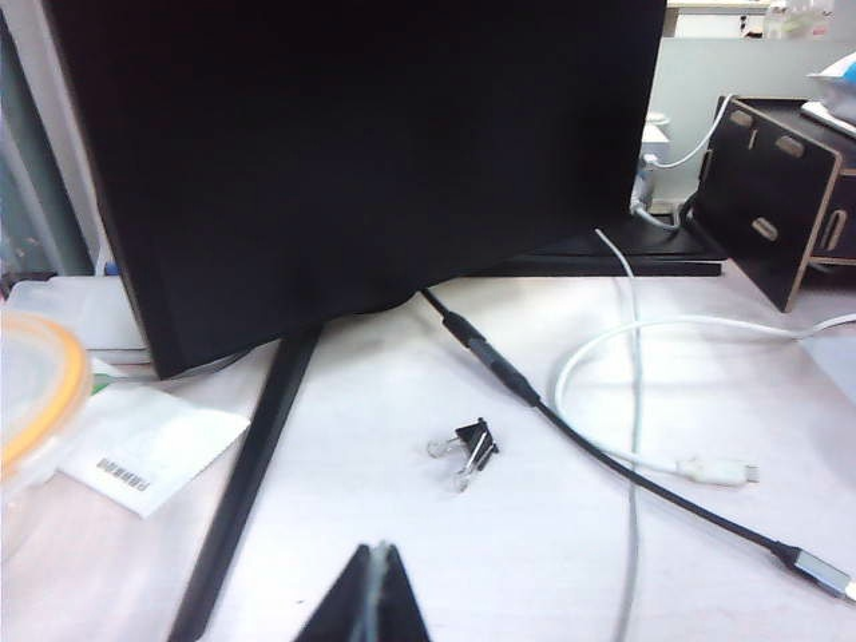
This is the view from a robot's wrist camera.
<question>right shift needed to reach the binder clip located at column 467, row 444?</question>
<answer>Yes.</answer>
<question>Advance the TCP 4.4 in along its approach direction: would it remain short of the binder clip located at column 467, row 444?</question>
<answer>Yes.</answer>
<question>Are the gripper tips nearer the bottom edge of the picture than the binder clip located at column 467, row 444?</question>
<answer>Yes.</answer>
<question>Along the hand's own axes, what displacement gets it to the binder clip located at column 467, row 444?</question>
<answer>Right by 0.9 in, down by 4.9 in, forward by 6.9 in.</answer>
